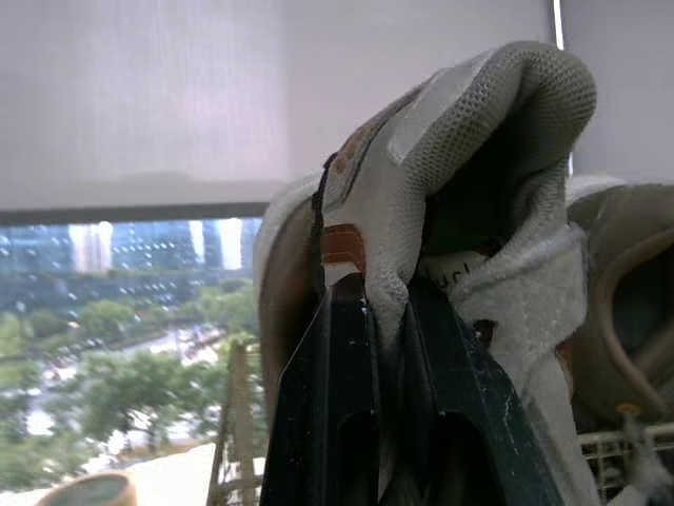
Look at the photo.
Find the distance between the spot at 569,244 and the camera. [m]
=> 0.084 m
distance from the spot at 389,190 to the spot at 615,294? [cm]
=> 11.5 cm
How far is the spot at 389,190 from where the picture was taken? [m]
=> 0.080 m
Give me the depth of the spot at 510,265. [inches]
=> 3.2 in
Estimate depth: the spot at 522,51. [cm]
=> 7.1 cm
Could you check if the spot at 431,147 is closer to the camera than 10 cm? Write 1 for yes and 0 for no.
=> 1
